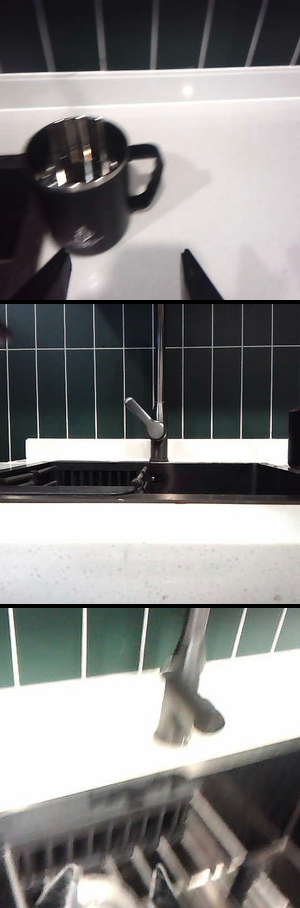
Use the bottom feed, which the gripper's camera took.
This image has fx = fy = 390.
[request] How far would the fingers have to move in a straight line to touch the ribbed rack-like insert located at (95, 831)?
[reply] Approximately 29.6 cm
